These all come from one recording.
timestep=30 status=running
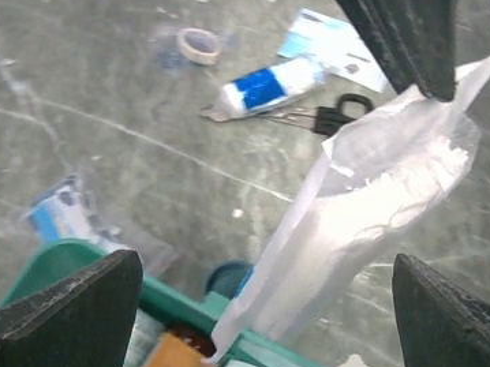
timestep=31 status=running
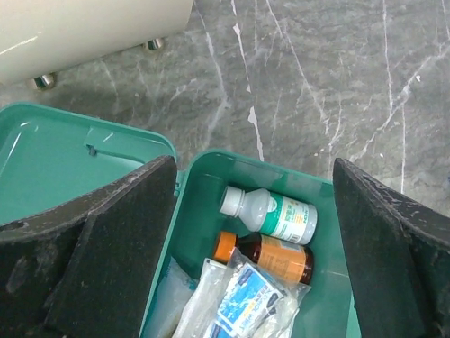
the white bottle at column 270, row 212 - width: 4.2 cm.
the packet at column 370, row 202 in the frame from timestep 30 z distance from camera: 14.5 cm.
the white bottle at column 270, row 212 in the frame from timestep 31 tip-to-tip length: 10.0 cm.
